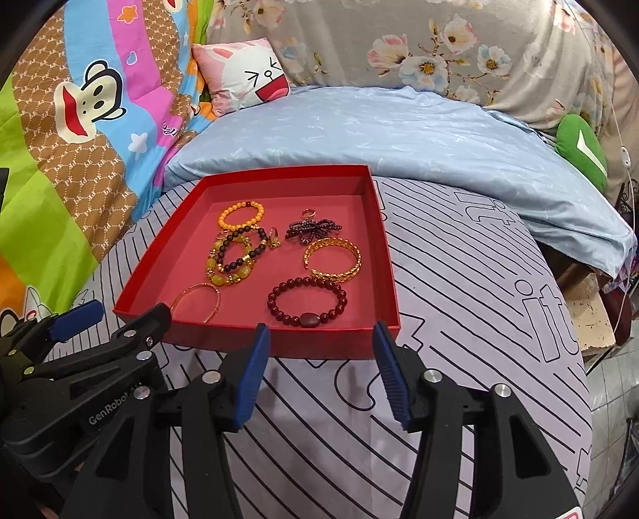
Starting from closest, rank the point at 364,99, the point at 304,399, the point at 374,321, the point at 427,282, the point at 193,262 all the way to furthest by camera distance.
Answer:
the point at 304,399, the point at 374,321, the point at 427,282, the point at 193,262, the point at 364,99

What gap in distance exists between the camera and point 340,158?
0.38m

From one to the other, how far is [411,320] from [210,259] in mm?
219

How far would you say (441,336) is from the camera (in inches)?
7.46

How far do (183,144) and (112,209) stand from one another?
0.28 m

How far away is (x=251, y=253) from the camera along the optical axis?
0.833 feet

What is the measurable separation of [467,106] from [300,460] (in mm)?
1181

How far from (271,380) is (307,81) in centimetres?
119.5

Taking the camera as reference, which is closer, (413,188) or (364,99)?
(413,188)

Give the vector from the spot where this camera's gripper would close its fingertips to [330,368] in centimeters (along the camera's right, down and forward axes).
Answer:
(0.7, 4.1, 5.2)

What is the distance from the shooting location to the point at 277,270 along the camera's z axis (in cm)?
25.3

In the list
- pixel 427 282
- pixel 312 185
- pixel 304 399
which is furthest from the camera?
pixel 312 185

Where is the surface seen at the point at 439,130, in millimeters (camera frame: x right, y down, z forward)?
(292, -338, 487)

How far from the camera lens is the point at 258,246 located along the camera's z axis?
26.7cm

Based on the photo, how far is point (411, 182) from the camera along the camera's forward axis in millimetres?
362

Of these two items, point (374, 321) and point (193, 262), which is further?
point (193, 262)

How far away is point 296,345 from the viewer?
166 mm

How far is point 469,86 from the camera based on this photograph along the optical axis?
2.386 feet

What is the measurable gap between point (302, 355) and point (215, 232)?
0.21 metres

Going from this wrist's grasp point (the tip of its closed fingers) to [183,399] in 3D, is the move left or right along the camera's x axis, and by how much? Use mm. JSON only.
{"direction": "left", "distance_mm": 47}

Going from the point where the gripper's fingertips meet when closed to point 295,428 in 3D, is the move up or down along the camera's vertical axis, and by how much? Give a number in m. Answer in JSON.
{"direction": "down", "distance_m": 0.079}

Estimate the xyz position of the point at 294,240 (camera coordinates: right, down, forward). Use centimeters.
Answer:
(-3.1, -3.2, 28.3)

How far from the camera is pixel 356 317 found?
20.9cm

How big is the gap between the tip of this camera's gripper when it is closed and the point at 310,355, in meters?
0.06

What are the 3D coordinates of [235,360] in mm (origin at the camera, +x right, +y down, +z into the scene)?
(-33, 35, 87)

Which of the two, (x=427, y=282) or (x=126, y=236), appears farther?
(x=126, y=236)

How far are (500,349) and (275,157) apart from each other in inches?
16.83
